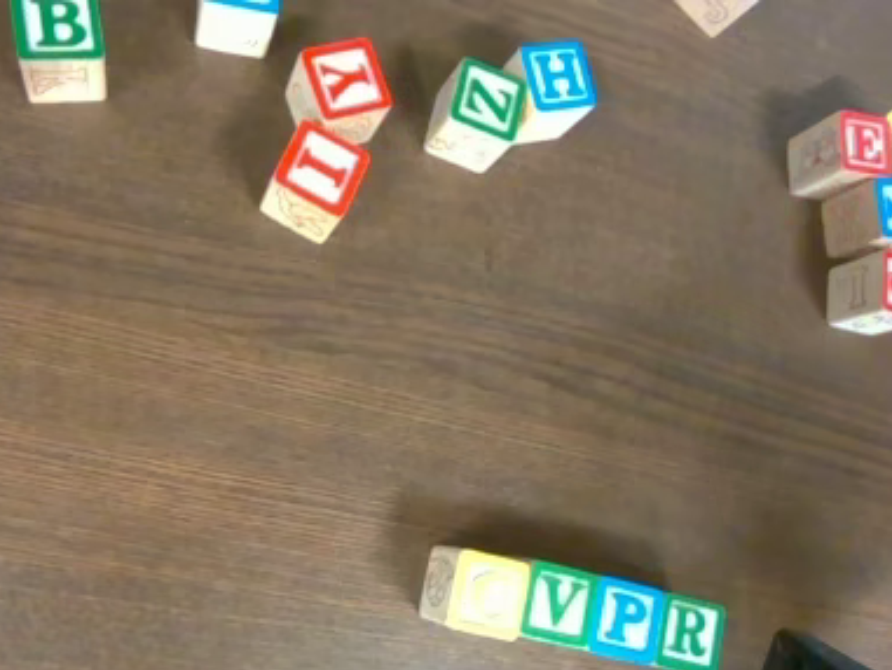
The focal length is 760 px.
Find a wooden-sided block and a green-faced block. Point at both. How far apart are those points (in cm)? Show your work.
Wooden-sided block: at (50, 45), depth ≈ 27.0 cm
Green-faced block: at (560, 593), depth ≈ 29.5 cm
Offset across the image ≈ 27.6 cm
Depth offset = 29.5 - 27.0 = 2.5 cm
Distance = √(offset across the image² + depth offset²) = √(27.6² + 2.5²) = 27.7 cm
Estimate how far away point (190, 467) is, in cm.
29.6
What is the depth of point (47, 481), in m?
0.28
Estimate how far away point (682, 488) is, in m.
0.35
